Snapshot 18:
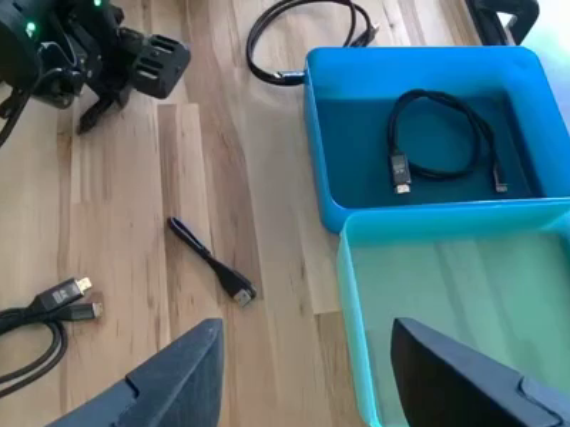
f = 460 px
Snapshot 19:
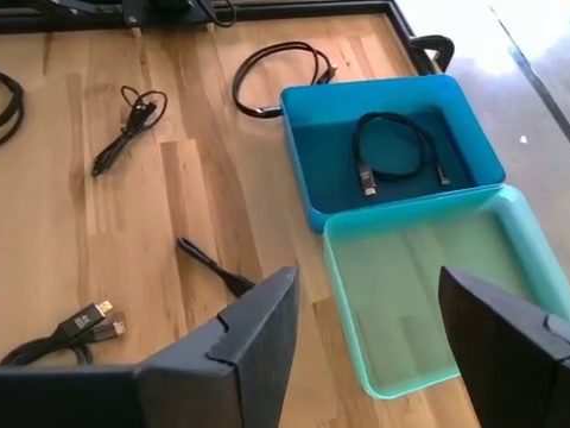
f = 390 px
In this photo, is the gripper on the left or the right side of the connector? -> right
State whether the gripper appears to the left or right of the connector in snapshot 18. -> right
